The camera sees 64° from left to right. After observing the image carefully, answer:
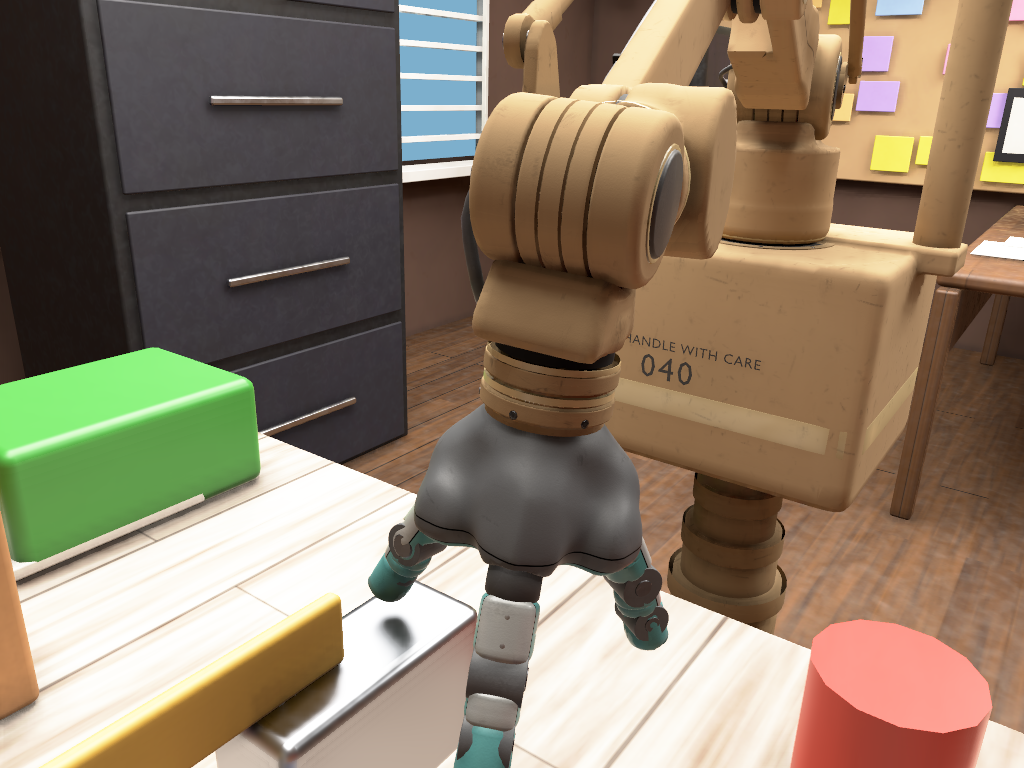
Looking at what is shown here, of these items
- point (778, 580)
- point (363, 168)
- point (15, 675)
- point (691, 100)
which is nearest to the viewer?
point (691, 100)

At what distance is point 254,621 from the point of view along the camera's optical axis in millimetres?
775

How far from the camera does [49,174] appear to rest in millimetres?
2017

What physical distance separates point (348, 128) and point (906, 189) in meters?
3.043

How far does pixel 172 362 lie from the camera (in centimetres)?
105.0

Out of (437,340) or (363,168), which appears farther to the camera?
(437,340)

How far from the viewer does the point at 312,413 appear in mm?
2519

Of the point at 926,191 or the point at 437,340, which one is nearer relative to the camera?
the point at 926,191

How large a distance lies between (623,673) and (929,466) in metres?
2.514

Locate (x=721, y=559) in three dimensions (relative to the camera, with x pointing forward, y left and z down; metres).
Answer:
(1.146, -0.295, 0.247)

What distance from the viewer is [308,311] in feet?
8.005

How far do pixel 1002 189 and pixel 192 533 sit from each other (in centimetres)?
407.5

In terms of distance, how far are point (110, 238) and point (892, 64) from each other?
3651 millimetres

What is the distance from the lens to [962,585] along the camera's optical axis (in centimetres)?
214.4

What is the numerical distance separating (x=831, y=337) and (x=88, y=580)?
82.0 cm

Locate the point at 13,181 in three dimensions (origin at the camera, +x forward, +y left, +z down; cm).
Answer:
(213.8, 131.2, -53.3)

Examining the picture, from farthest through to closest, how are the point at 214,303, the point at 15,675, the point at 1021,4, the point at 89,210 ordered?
the point at 1021,4 > the point at 214,303 > the point at 89,210 > the point at 15,675

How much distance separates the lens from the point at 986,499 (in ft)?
8.564

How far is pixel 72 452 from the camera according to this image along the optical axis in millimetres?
834

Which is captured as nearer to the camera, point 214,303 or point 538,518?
point 538,518

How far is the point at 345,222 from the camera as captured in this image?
2.482 m

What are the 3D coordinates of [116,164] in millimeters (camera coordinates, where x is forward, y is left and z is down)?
(1888, 919, -510)

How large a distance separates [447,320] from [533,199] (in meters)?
4.103
